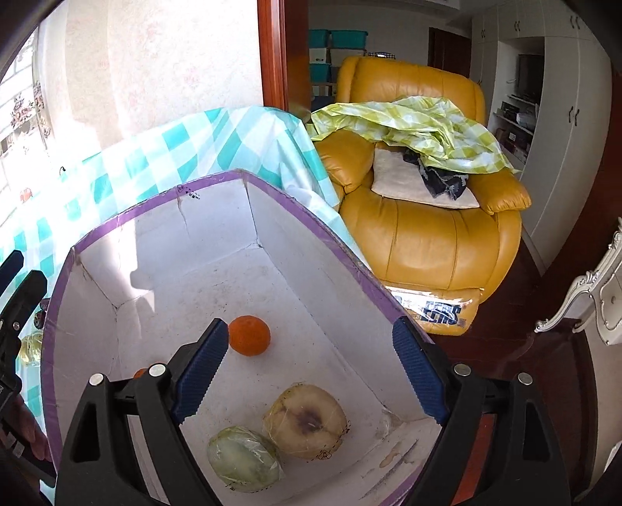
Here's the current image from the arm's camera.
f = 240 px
From where the picture was taken, the surface at (133, 123) is about 70.3 cm away.
Measured in 3D, the distance from the surface at (261, 184) to the surface at (133, 123) is 100.8 cm.
The distance from the camera to the surface at (415, 163) comes out to 88.9 cm.
The distance from the camera to the surface at (512, 284) is 109.2 cm.
In this photo, of the surface at (261, 184) and the surface at (438, 361), the one closer to the camera is the surface at (438, 361).
Of the pair the surface at (365, 425) and the surface at (376, 190), the one farther out is the surface at (376, 190).
